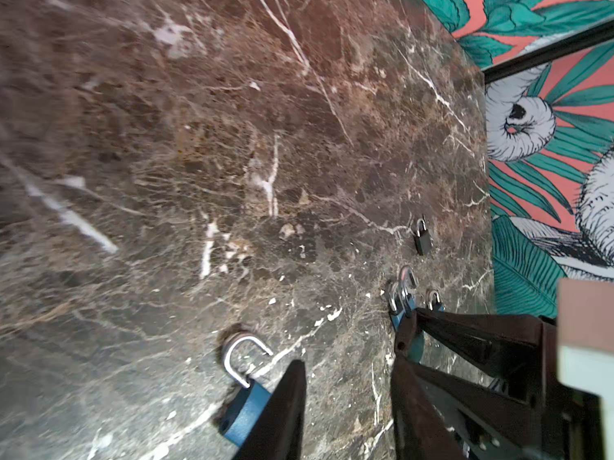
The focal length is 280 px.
Question: Does the small black padlock at (422, 237) have to move farther from or closer to the camera to get to the small blue padlock at (250, 400)? Return JSON.
Answer: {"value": "closer"}

Question: is the small black padlock at (422, 237) sitting to the right of the fingers? Return JSON.
Answer: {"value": true}

Question: To head to the small black padlock at (422, 237), should the small blue padlock at (250, 400) move down or up in the image? Return JSON.
Answer: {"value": "up"}

Question: Is the small blue padlock at (250, 400) left or right of the fingertips from this viewpoint? Return JSON.
Answer: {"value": "left"}

